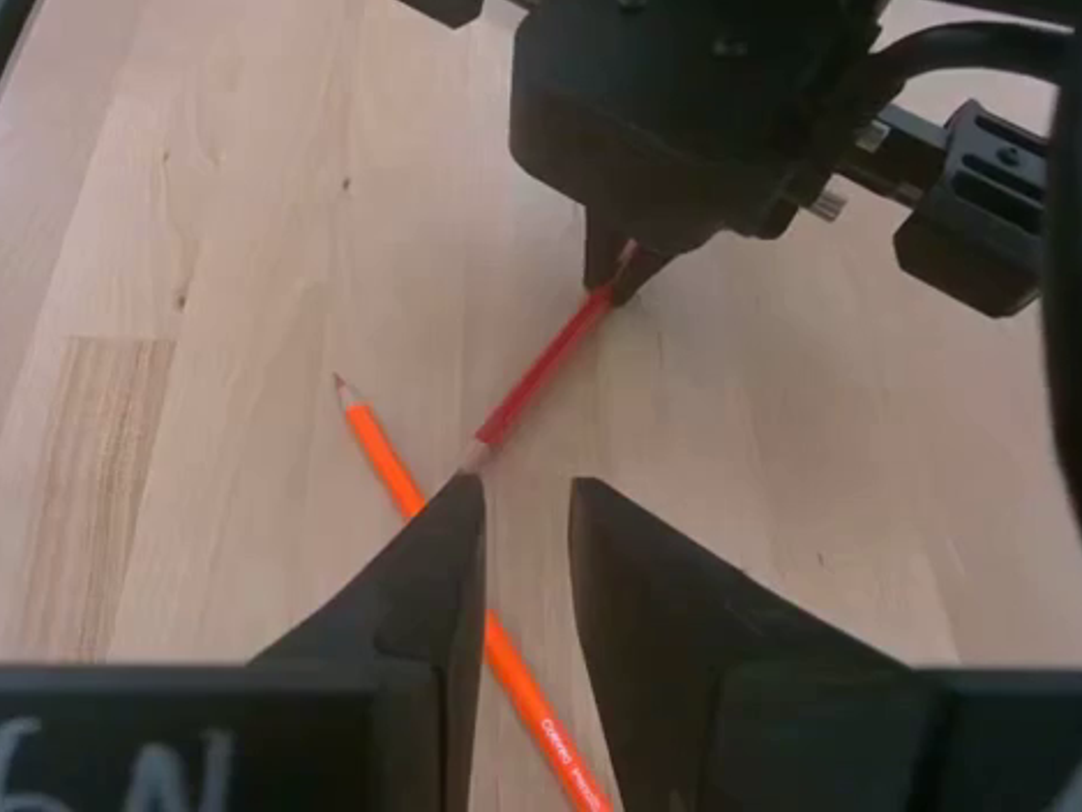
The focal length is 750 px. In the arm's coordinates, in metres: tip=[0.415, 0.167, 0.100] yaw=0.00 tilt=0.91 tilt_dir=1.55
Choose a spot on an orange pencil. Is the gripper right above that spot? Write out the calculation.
Orange pencil: at (508, 670)
Spot straight below the gripper: (493, 670)
Offset right in the image ~ 0.005 m
Offset up in the image ~ 0.000 m
Image right, in the arm's axes = (cos(yaw), sin(yaw)) = (cos(0.00), sin(0.00)) = (1.000, 0.000)
Image up, in the arm's axes = (-sin(yaw), cos(yaw)) = (0.000, 1.000)
Move = offset right * image right + offset up * image up = 0.005 * (1.000, 0.000) + 0.000 * (0.000, 1.000) = (0.005, 0.000) m
Goal = tip + move = (0.415, 0.167) + (0.005, 0.000) = (0.420, 0.167) m
Distance to move = sqrt(0.005**2 + 0.000**2) = 0.005 m
Lined up (within 0.02 m)? 0.005 < 0.02, so yes
